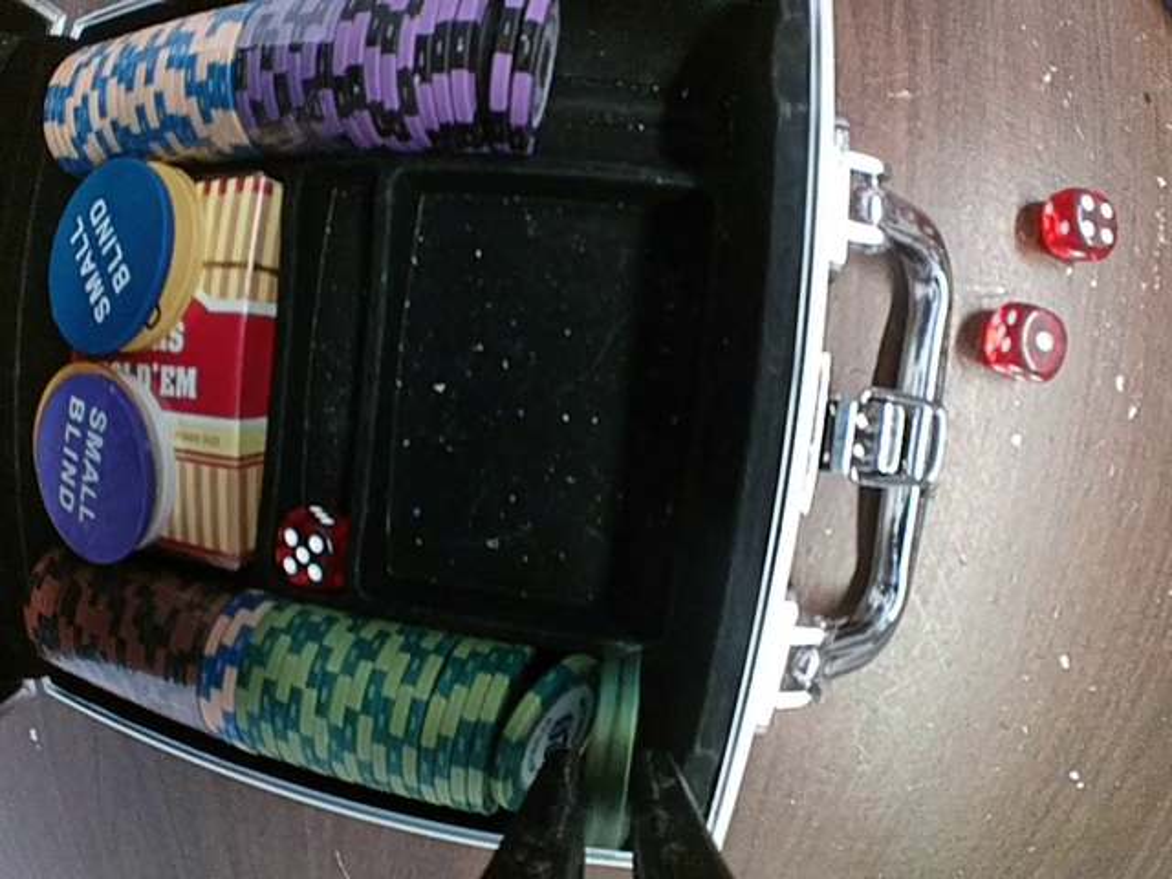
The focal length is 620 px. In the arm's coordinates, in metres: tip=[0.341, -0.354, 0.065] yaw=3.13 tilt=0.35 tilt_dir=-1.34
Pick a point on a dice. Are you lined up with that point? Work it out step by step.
Dice: at (312, 539)
Where the gripper would land: (617, 711)
Offset right in the image ≈ -0.070 m
Offset up in the image ≈ 0.031 m
Image right, in the arm's axes = (cos(yaw), sin(yaw)) = (cos(3.13), sin(3.13)) = (-1.000, 0.012)
Image up, in the arm's axes = (-sin(yaw), cos(yaw)) = (-0.012, -1.000)
Move = offset right * image right + offset up * image up = -0.070 * (-1.000, 0.012) + 0.031 * (-0.012, -1.000) = (0.070, -0.032) m
Target = tip + move = (0.341, -0.354) + (0.070, -0.032) = (0.411, -0.386) m
Length of the move = sqrt(0.070^2 + (-0.032)^2) = 0.077 m
Lined up (within 0.02 m)? 0.077 >= 0.02, so no
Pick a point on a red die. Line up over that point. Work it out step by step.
Red die: at (1081, 224)
Where the gripper would land: (617, 711)
Offset right in the image ≈ 0.115 m
Offset up in the image ≈ 0.108 m
Image right, in the arm's axes = (cos(yaw), sin(yaw)) = (cos(3.13), sin(3.13)) = (-1.000, 0.012)
Image up, in the arm's axes = (-sin(yaw), cos(yaw)) = (-0.012, -1.000)
Move = offset right * image right + offset up * image up = 0.115 * (-1.000, 0.012) + 0.108 * (-0.012, -1.000) = (-0.116, -0.107) m
Target = tip + move = (0.341, -0.354) + (-0.116, -0.107) = (0.225, -0.461) m
Length of the move = sqrt((-0.116)^2 + (-0.107)^2) = 0.158 m
Lined up before the move (within 0.02 m)? 0.158 >= 0.02, so no
